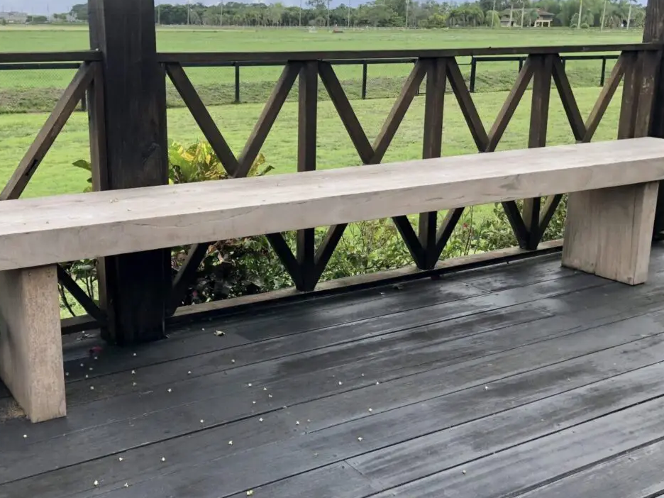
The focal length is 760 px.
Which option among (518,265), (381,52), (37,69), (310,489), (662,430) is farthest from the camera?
(518,265)

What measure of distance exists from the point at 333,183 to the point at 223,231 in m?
0.59

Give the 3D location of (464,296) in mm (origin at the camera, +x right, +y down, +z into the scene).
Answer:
(580, 212, 3441)

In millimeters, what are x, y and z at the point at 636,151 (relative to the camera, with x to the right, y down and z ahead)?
(1377, -443, 3611)

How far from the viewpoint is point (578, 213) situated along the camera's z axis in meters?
3.81

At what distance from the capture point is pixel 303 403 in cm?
236

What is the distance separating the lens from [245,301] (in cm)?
315

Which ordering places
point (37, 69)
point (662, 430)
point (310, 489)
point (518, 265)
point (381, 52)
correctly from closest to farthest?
point (310, 489) < point (662, 430) < point (37, 69) < point (381, 52) < point (518, 265)

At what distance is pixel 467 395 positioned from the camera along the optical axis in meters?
2.47

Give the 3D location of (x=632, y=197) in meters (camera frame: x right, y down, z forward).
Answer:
(1.33, -0.23, 3.55)

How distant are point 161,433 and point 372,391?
700 mm

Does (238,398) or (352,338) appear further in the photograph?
(352,338)

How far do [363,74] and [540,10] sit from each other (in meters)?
2.51

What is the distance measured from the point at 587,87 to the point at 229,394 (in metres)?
3.92

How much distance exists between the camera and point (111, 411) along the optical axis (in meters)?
2.24

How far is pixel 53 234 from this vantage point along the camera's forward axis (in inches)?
80.2

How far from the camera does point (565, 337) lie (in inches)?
119

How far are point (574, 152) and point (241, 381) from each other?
197cm

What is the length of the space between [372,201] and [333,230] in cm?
63

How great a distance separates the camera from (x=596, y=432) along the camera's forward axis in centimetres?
225

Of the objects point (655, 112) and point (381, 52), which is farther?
point (655, 112)

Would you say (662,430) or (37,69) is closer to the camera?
(662,430)

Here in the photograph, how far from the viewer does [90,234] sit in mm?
2097
